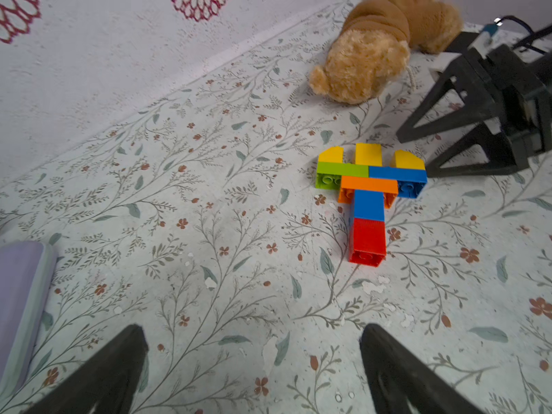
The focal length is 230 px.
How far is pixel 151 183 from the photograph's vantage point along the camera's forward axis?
36.5 cm

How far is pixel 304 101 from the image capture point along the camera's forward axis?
1.422 feet

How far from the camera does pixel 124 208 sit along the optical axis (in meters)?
0.344

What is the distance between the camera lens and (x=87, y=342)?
24.9 centimetres

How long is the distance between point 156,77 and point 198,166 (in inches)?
11.29

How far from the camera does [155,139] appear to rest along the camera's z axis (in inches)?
16.69

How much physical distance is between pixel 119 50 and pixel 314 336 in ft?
1.877

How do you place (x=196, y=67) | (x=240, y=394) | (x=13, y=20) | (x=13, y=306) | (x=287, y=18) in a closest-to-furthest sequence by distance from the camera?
(x=240, y=394) → (x=13, y=306) → (x=13, y=20) → (x=196, y=67) → (x=287, y=18)

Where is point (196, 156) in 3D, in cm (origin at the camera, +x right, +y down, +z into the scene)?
(-13.7, -8.1, 38.7)

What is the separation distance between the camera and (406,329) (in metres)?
0.233

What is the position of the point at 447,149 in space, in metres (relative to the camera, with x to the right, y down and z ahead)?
(0.211, -0.067, 0.302)

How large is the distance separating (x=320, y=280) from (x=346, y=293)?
0.029 m

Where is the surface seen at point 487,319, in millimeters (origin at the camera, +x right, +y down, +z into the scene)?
(196, 98, 233)

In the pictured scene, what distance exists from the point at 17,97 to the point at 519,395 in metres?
0.744

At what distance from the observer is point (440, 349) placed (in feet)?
0.732

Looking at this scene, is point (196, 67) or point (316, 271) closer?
point (316, 271)

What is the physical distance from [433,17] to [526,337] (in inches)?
15.37

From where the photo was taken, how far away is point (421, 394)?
0.067m

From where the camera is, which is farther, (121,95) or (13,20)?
(121,95)

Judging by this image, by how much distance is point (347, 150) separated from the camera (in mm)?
360

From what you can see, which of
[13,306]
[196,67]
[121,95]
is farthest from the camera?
[196,67]

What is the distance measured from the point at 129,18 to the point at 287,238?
48.7 centimetres

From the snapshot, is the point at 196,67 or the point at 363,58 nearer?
the point at 363,58
